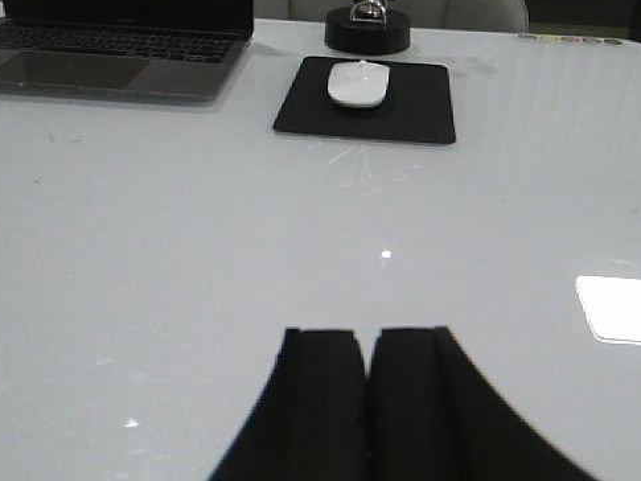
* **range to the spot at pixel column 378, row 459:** 9cm
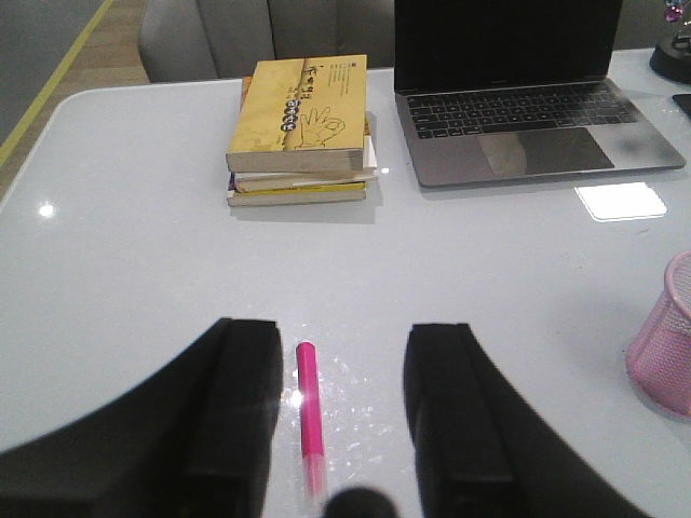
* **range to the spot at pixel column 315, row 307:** 48cm
